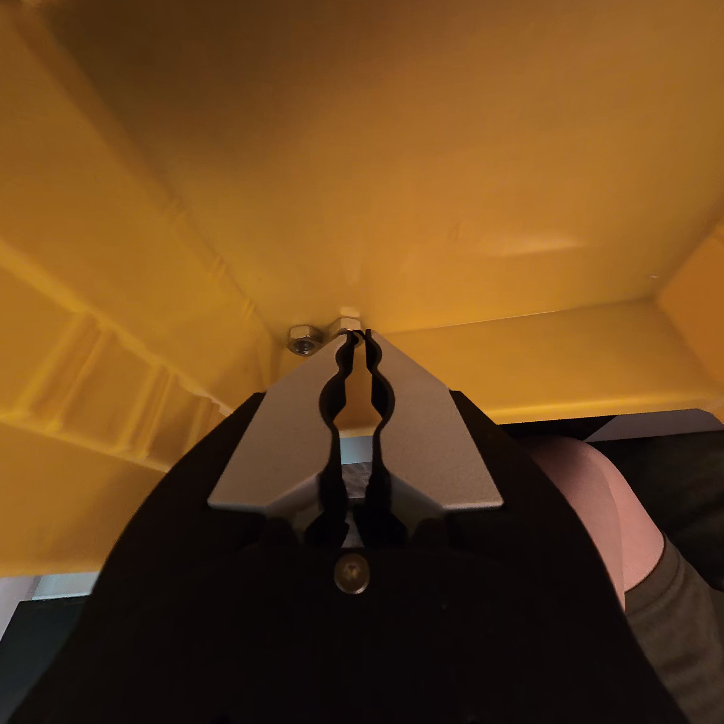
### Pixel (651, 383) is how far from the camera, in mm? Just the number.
126

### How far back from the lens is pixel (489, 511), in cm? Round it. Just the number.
6

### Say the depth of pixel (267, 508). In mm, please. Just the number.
64

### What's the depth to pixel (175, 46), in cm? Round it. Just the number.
7

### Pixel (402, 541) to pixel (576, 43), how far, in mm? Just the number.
383

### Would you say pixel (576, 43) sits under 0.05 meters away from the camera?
no

